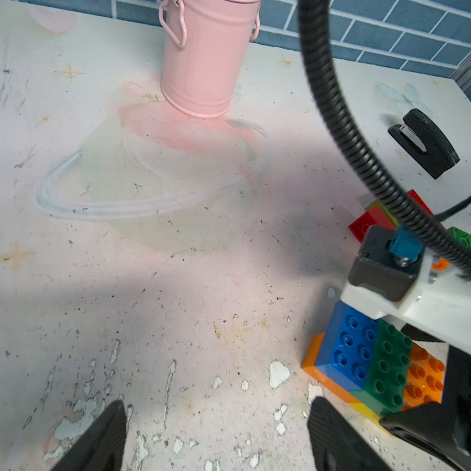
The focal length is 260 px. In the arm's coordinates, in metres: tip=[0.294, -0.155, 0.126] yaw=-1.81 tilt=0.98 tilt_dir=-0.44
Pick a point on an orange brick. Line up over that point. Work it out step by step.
Orange brick: pixel (423, 377)
Where the gripper would land: (173, 400)
Error right in the image ≈ 0.187 m
Error up in the image ≈ 0.015 m
Image right, in the arm's axes = (cos(yaw), sin(yaw)) = (cos(-1.81), sin(-1.81)) = (-0.237, -0.972)
Image up, in the arm's axes = (-sin(yaw), cos(yaw)) = (0.972, -0.237)
Move = error right * image right + error up * image up = 0.187 * (-0.237, -0.972) + 0.015 * (0.972, -0.237) = (-0.030, -0.185) m
Goal = tip + move = (0.294, -0.155) + (-0.030, -0.185) = (0.264, -0.340) m
Distance to move = sqrt((-0.030)^2 + (-0.185)^2) = 0.187 m
Already lined up (within 0.02 m)? 0.187 >= 0.02, so no
